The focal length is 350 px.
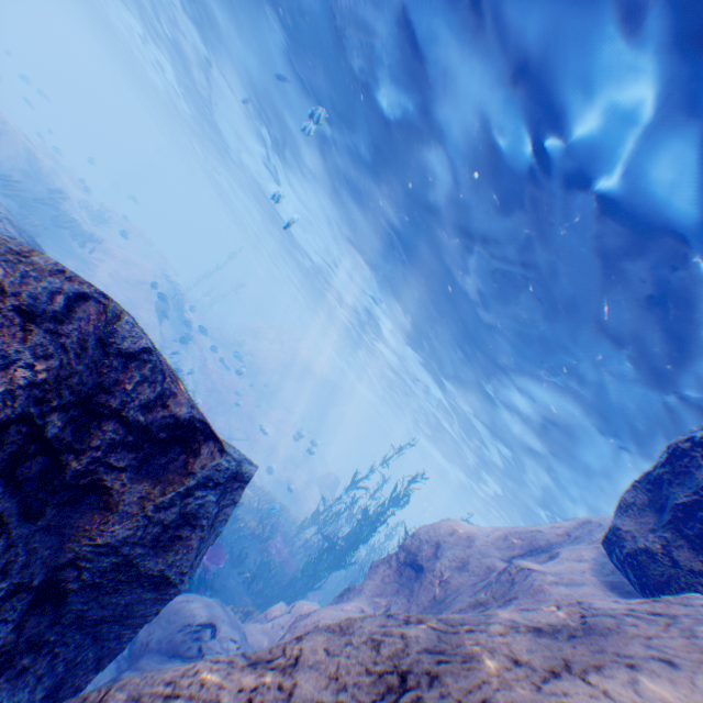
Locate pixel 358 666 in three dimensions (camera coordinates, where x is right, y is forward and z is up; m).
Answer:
(0.05, 2.50, -2.24)

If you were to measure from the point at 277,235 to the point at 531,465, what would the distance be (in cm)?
2768

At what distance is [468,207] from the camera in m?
9.45

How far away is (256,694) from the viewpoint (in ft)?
8.00

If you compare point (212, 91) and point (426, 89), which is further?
point (212, 91)

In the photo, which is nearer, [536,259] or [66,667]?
[66,667]

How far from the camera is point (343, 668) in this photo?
2502mm

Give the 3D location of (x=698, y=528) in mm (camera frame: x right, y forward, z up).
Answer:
(3880, 3936, -1986)

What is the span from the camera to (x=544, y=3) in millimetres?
5273

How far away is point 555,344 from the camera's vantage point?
10227 mm

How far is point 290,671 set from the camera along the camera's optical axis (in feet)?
8.44

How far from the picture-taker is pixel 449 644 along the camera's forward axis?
2.57 meters

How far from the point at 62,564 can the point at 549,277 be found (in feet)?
32.7

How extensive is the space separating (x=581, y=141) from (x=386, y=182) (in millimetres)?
6852

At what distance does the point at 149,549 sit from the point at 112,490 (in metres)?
0.64

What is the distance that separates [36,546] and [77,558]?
34cm

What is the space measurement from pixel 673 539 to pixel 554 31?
726 centimetres

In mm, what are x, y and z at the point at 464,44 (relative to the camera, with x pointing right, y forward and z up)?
(2136, 6668, 5824)

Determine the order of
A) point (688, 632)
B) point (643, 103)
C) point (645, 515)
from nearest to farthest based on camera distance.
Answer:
point (688, 632) < point (645, 515) < point (643, 103)

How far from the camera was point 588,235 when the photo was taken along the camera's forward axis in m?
7.14

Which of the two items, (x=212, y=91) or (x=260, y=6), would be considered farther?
(x=212, y=91)

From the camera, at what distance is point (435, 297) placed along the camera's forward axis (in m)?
14.5

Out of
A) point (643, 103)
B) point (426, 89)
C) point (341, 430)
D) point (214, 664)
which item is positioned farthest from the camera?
point (341, 430)
